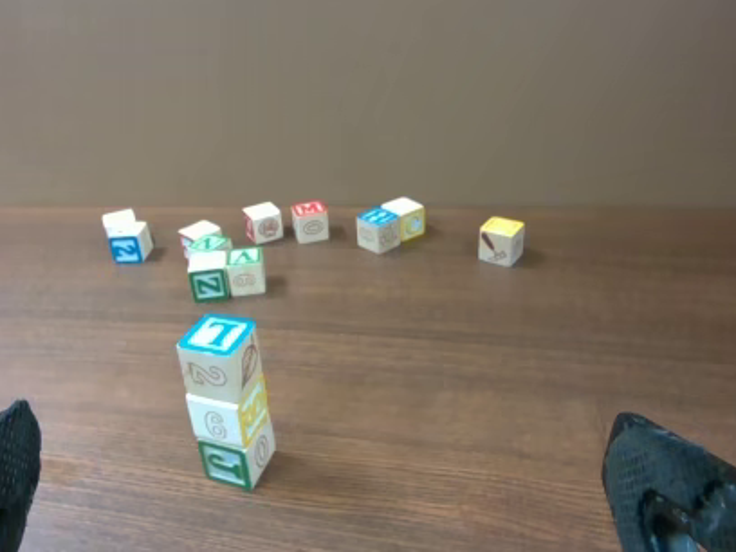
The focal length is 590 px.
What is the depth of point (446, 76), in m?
0.575
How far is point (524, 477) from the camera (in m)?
0.308
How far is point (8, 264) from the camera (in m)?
0.589
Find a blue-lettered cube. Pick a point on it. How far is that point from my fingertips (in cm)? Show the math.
Where the fingertips would meet: pixel (321, 441), depth ≈ 9.5 cm
Blue-lettered cube: pixel (377, 224), depth ≈ 53.4 cm
Forward = object depth - fingertip depth = 53.4 - 9.5 = 43.9 cm
Right of the fingertips ≈ 5.1 cm
Down from the fingertips ≈ -3.6 cm
Total distance = sqrt(forward^2 + right^2 + down^2) = sqrt(43.9^2 + 5.1^2 + (-3.6)^2) = 44.3 cm
